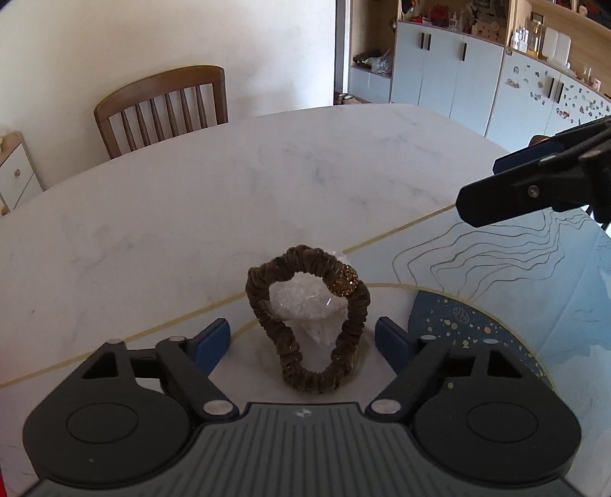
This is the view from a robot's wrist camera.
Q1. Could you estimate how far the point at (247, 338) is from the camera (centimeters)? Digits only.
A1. 15.9

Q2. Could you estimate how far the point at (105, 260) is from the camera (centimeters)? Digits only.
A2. 20.0

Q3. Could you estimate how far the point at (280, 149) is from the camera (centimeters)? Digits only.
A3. 31.5

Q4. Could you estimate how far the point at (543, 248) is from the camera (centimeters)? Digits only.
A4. 20.7

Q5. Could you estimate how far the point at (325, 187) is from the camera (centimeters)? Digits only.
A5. 26.1

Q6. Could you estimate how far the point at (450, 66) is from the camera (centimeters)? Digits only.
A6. 152.3

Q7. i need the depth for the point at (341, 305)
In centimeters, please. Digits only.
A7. 13.7

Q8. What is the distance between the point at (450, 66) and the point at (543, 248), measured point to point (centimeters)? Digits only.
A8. 205.6

